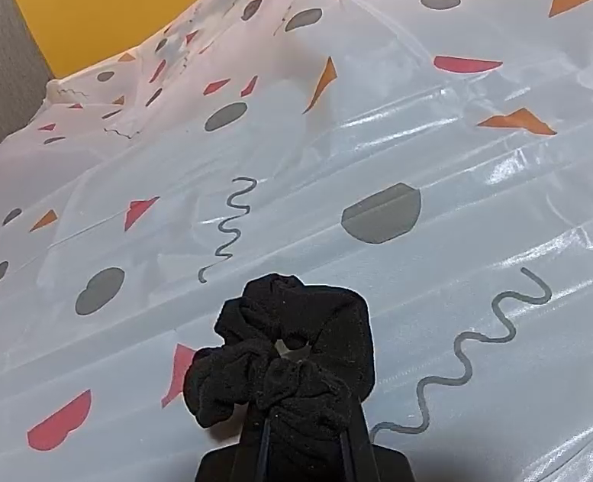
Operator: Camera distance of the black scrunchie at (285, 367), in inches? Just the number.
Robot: 4.2
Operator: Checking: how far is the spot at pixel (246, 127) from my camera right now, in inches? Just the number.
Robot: 10.7
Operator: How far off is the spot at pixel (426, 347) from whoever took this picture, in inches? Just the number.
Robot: 5.0
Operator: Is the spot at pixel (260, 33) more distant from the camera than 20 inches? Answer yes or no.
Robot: no
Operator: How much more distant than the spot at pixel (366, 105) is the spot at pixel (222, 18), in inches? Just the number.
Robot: 11.9
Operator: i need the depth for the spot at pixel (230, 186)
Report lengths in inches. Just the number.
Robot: 9.1
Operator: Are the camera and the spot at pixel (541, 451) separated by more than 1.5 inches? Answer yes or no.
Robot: yes
